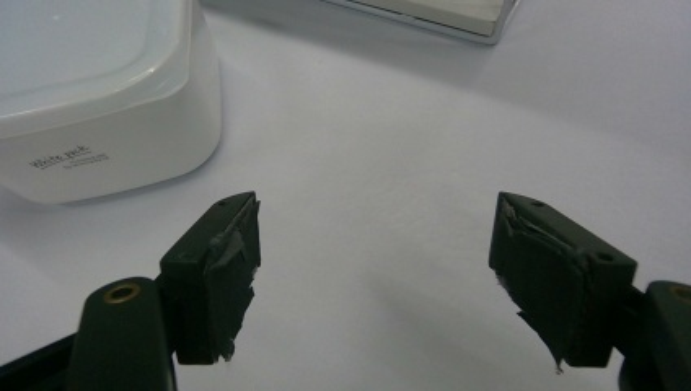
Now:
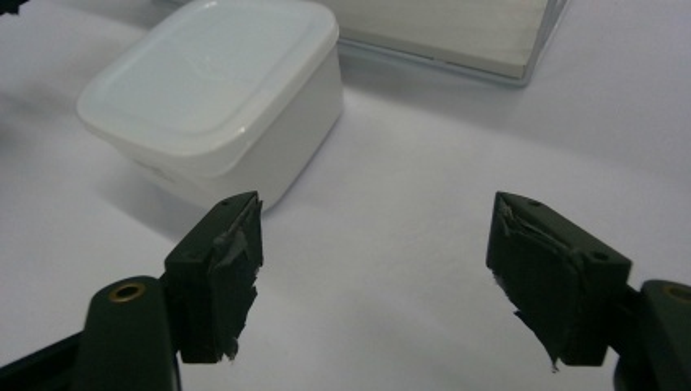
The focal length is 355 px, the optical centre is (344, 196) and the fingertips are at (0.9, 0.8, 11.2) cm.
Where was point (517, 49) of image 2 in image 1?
[487, 5]
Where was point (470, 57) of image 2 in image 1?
[438, 12]
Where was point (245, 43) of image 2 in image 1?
out of view
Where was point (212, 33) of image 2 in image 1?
out of view
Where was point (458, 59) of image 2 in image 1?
[426, 14]
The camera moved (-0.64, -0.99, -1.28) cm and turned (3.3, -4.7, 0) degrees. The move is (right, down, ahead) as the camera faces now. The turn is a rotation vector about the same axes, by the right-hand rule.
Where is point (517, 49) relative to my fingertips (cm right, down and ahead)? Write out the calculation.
Same point in image 1: (487, 5)
Lens distortion: small
Without the rotation = (487, 5) rotated by (-3.3, 4.7, 0) degrees = (517, 24)
Shift in y = 24 − 49 = -25 px
Pixels from centre = 24 − 196 = -172 px
Depth = (focal length × move down − pixels from centre × move ahead) / shift = (355 × (-0.99) − (-172) × (-1.28)) / (-25) = (-351.45 − 220.16) / (-25) = -571.61 / (-25) = 22.9 cm
Right of the camera ≈ 11.3 cm
Down from the camera ≈ -9.5 cm
From the fingertips = (right, down, depth) − fingertips = (11.3, -9.5, 22.9) − (0.9, 0.8, 11.2) = (10.4, -10.3, 11.7) cm
Between the fingers? no
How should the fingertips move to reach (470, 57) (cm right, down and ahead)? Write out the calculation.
Same point in image 1: (438, 12)
Lens distortion: small
Without the rotation = (438, 12) rotated by (-3.3, 4.7, 0) degrees = (467, 33)
Shift in y = 33 − 57 = -24 px
Pixels from centre = 33 − 196 = -163 px
Depth = (focal length × move down − pixels from centre × move ahead) / shift = (355 × (-0.99) − (-163) × (-1.28)) / (-24) = (-351.45 − 208.64) / (-24) = -560.09 / (-24) = 23.3 cm
Right of the camera = (x − centre x) × depth / focal length = (470 − 344) × 23.3 / 355 = 8.3 cm
Down from the camera = (y − centre y) × depth / focal length = (57 − 196) × 23.3 / 355 = -9.1 cm
From the fingertips = (right, down, depth) − fingertips = (8.3, -9.1, 23.3) − (0.9, 0.8, 11.2) = (7.4, -9.9, 12.1) cm
Between the fingers? no
